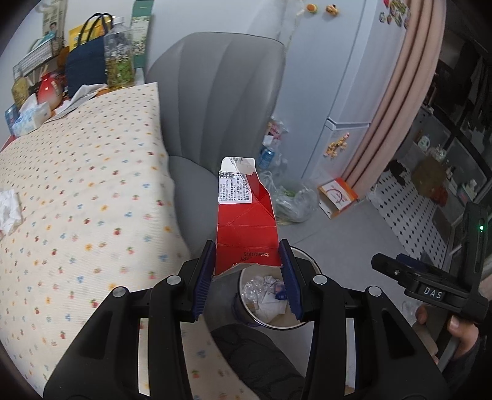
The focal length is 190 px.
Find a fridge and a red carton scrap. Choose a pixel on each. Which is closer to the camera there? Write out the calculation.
Fridge: pixel (340, 61), depth ~ 57.9 cm
Red carton scrap: pixel (246, 227), depth ~ 14.5 cm
Comparison: 14.5 < 57.9
Closer to the camera: red carton scrap
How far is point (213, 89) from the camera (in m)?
0.501
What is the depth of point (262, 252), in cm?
13.1
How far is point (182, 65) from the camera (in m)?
0.482
